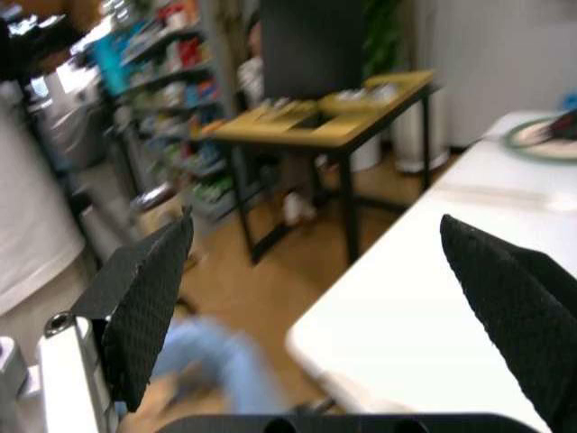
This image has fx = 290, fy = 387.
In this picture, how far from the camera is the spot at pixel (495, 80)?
2.131 m

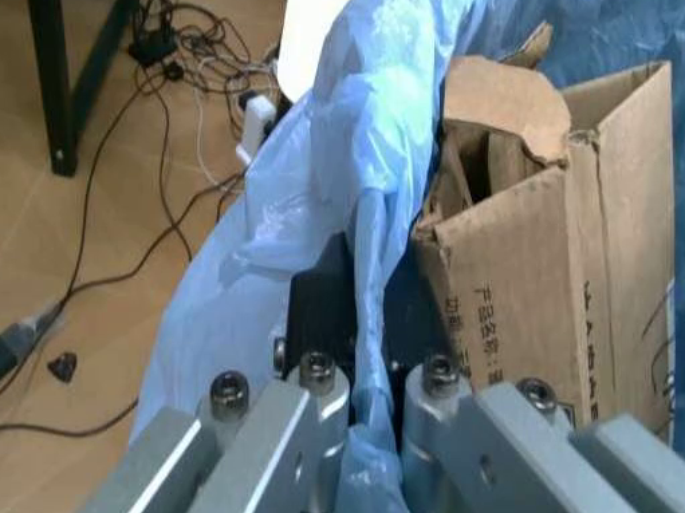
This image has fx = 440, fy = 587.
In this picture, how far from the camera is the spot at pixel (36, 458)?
0.791 m

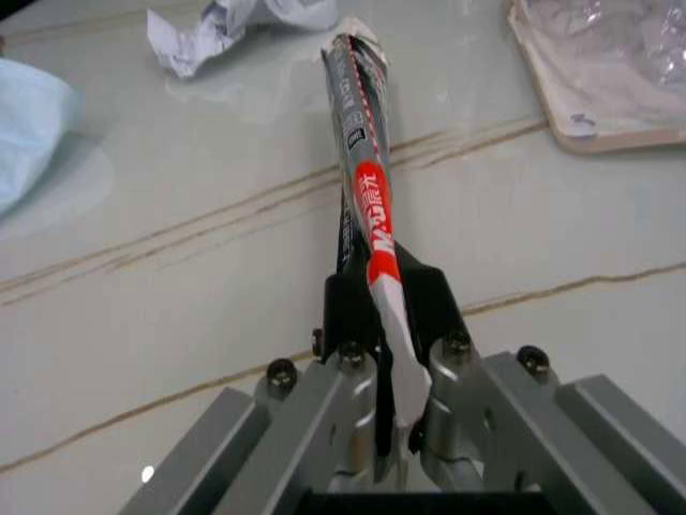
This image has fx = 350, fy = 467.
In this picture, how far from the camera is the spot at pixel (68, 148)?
0.252 m

